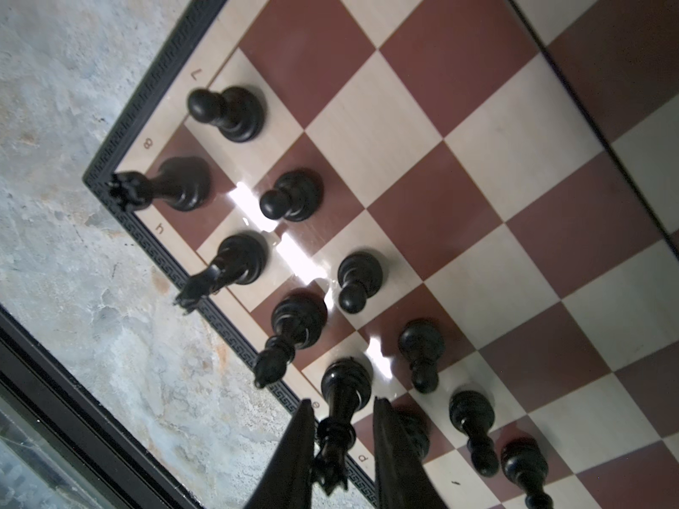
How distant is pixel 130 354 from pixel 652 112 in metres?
0.23

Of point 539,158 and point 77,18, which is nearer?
point 539,158

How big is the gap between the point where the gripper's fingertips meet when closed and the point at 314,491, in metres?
0.10

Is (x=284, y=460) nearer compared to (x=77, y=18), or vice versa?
(x=284, y=460)

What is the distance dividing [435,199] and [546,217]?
0.109ft

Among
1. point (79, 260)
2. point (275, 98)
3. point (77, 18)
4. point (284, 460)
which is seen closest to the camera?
point (284, 460)

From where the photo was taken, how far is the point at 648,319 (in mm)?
90

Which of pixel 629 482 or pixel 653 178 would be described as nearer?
pixel 653 178

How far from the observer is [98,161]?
0.11 metres

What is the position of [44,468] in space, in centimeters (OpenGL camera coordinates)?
(-19.6, -13.3, -19.4)

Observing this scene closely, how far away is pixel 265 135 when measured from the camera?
96mm

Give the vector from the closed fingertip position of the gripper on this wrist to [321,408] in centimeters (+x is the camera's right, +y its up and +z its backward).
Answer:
(-0.7, -1.2, -2.9)

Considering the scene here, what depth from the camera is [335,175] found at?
0.10 meters

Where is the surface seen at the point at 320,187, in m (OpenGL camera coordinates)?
(-0.006, 0.021, -0.097)

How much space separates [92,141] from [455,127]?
15.1cm

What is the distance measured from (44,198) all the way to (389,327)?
17.4 cm

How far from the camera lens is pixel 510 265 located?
0.305ft

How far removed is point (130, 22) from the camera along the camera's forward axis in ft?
0.36

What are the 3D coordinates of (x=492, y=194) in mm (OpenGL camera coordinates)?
(47, 17, -88)

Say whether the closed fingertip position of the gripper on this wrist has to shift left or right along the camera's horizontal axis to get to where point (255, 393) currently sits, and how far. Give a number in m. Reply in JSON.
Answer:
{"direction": "left", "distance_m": 0.043}

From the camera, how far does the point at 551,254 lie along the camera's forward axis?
0.09 metres

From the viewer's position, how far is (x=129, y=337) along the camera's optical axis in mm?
156

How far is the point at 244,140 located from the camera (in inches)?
3.70

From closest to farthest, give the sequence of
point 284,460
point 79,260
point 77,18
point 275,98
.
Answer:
point 284,460 → point 275,98 → point 77,18 → point 79,260

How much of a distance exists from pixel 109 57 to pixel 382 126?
0.12m

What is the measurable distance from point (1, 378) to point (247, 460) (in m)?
0.17

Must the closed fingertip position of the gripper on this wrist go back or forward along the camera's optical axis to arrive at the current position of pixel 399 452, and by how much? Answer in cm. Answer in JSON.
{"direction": "back", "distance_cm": 2.4}
